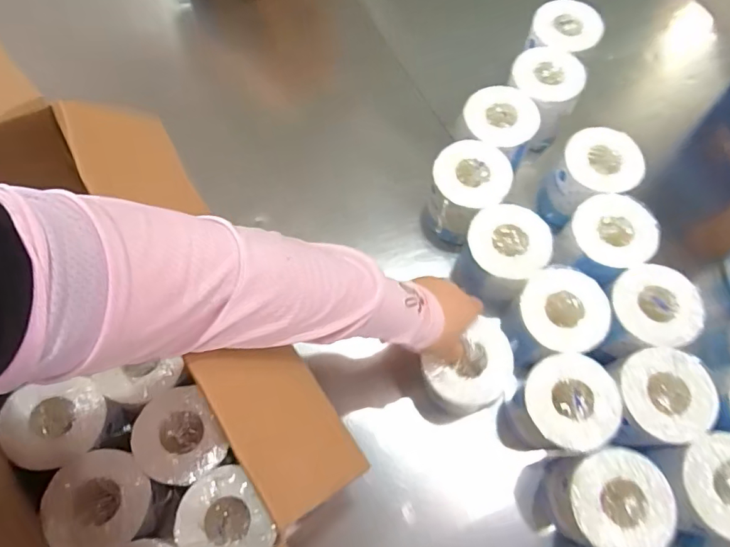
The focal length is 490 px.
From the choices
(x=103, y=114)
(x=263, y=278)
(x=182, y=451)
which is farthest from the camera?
(x=182, y=451)

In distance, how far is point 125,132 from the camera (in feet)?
1.503

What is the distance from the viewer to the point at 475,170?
0.627m

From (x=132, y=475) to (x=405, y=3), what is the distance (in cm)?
168.2

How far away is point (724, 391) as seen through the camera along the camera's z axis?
526 millimetres

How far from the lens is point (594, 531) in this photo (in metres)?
0.472

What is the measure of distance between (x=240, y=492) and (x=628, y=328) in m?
0.458

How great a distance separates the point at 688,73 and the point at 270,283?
838 millimetres

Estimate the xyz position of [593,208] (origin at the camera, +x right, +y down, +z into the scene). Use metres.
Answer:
(0.284, -0.081, 0.605)

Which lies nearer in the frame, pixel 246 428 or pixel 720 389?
pixel 246 428

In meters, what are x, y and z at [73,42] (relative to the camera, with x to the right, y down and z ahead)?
(-0.639, -0.505, 1.066)

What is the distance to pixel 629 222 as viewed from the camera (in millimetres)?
591

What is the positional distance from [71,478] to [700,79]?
104.4 cm

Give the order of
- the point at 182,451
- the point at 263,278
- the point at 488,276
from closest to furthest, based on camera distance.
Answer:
the point at 263,278 → the point at 182,451 → the point at 488,276

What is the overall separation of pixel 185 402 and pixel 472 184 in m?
0.432

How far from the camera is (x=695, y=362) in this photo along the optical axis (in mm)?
531

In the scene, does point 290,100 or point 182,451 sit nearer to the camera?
point 182,451

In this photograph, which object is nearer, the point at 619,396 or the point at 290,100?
the point at 619,396

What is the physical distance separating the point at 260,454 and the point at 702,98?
0.897 m

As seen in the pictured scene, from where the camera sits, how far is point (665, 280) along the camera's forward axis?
0.565 meters

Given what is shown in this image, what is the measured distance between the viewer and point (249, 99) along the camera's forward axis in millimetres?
1156

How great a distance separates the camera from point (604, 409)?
0.511 meters

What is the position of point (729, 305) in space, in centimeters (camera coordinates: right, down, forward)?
(52.4, 4.7, 70.0)
